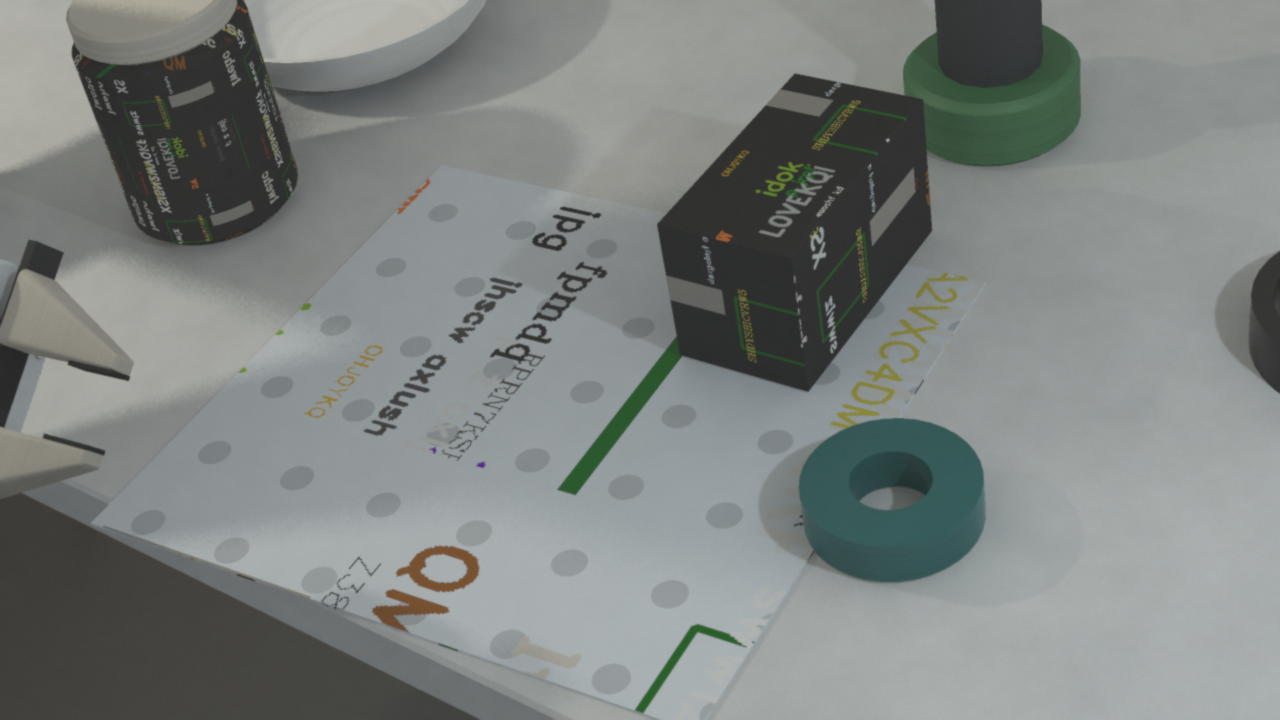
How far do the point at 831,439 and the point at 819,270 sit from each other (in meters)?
0.074

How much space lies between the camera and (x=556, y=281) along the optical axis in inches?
36.80

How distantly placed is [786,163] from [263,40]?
397 millimetres

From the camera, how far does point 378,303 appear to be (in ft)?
3.090

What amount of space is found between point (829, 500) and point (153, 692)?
4.281 ft

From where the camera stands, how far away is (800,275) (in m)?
0.816

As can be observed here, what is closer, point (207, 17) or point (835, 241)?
point (835, 241)

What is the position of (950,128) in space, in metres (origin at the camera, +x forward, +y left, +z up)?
(0.945, -0.144, 0.107)

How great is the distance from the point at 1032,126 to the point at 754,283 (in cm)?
19.1

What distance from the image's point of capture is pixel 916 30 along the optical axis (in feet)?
3.459

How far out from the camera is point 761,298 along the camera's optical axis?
0.829 metres

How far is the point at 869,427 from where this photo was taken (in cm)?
80.1

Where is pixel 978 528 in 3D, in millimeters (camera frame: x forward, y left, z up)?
(770, -128, -63)

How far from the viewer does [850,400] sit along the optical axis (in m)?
0.843

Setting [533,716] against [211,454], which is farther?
[211,454]

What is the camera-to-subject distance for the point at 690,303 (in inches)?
33.67

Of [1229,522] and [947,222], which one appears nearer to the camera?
[1229,522]

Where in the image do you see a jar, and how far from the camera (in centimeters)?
[184,114], 94.8 centimeters
